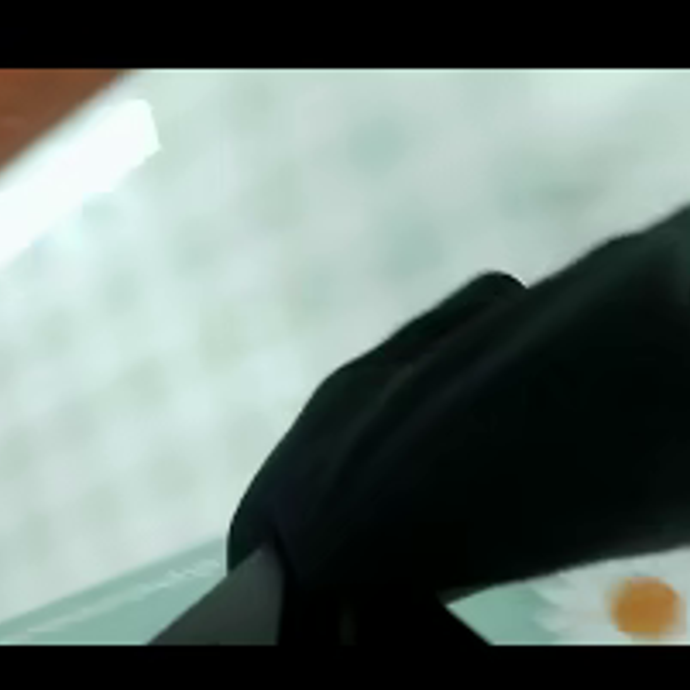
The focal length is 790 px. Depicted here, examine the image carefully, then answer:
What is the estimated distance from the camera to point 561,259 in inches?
19.19

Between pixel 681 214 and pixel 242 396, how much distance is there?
316mm

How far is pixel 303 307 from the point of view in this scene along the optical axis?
0.57m

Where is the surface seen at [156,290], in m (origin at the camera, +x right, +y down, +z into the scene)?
(-0.150, -0.044, 0.625)

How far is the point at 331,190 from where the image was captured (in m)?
0.56

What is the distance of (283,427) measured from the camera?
57.3 cm

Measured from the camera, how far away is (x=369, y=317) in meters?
0.54

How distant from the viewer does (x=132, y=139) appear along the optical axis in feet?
2.09

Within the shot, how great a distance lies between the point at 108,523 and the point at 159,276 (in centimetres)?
21.3

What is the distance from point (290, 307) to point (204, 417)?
11.3 cm

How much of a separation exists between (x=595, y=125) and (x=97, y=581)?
20.34 inches

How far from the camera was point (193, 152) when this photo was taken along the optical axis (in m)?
0.61

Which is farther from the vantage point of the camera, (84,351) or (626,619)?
(84,351)

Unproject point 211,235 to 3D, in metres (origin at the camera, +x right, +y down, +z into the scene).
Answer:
(-0.102, -0.084, 0.602)

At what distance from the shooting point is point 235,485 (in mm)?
590

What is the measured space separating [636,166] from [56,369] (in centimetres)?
48.0

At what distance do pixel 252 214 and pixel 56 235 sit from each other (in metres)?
0.20

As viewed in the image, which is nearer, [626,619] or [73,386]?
[626,619]

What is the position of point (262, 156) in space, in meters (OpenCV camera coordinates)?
(-0.060, -0.138, 0.583)

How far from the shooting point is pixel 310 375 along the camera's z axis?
1.847ft
